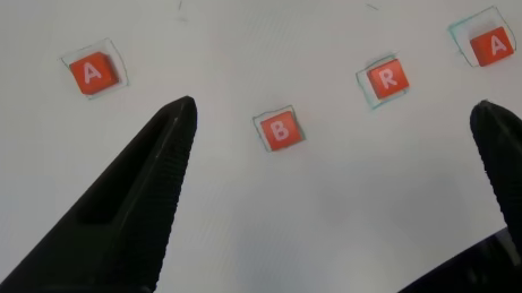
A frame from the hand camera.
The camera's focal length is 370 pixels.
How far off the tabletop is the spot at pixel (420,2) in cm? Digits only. 0.0
